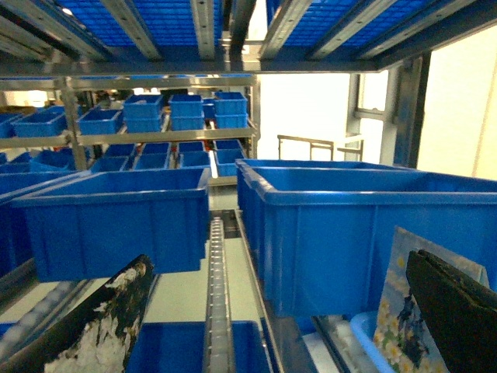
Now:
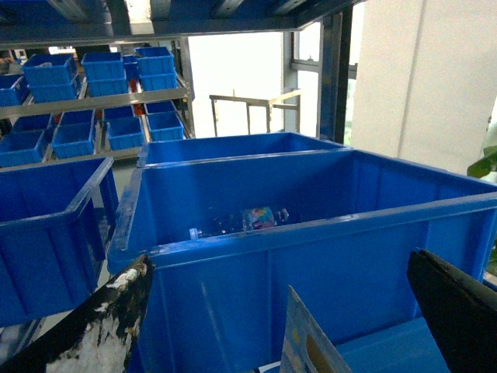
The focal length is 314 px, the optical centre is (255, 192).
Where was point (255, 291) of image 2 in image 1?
[362, 239]
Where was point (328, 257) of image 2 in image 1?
[420, 222]
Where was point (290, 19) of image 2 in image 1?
[371, 63]
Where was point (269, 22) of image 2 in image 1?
[353, 65]
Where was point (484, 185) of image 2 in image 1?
out of view
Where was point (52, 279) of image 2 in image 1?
[177, 242]
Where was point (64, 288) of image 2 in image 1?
[183, 251]
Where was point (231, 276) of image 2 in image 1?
[347, 222]
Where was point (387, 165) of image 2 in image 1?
[461, 182]
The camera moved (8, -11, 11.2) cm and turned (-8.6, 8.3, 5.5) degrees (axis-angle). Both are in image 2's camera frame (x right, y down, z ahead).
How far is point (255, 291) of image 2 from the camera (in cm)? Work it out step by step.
Same point in image 1: (362, 239)
Lens distortion: small
With the camera's turn undone = (362, 239) rotated by (8.6, -8.3, -5.5) degrees = (314, 183)
Disparity in y = 183 - 291 = -108 px
Pixels from centre = 183 - 192 = -9 px
Depth = (focal length * move down - pixels from centre * move ahead) / disparity = (314 * (-11) - (-9) * 11.2) / (-108) = (-3454 - (-100.8)) / (-108) = -3353.2 / (-108) = 31.0 cm
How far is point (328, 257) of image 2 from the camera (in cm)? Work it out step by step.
Same point in image 1: (420, 222)
Lens distortion: small
With the camera's turn undone = (420, 222) rotated by (8.6, -8.3, -5.5) degrees = (366, 161)
Disparity in y = 161 - 257 = -96 px
Pixels from centre = 161 - 192 = -31 px
Depth = (focal length * move down - pixels from centre * move ahead) / disparity = (314 * (-11) - (-31) * 11.2) / (-96) = (-3454 - (-347.2)) / (-96) = -3106.8 / (-96) = 32.4 cm
